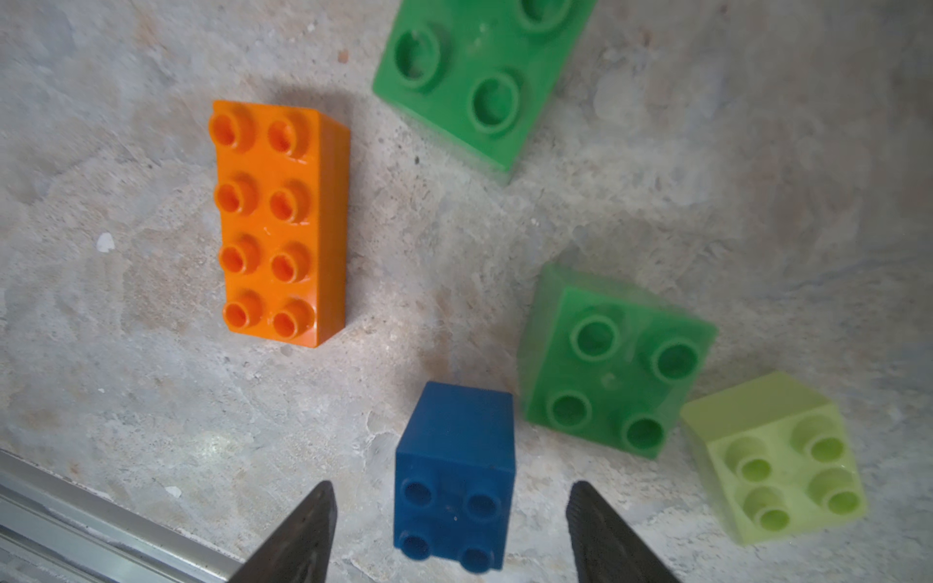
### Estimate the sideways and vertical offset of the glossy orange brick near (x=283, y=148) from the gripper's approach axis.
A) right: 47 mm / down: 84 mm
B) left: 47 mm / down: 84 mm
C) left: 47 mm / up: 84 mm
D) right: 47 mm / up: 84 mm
C

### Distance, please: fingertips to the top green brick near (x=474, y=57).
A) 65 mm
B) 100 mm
B

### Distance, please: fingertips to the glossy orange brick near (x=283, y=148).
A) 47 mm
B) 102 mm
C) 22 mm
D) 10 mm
B

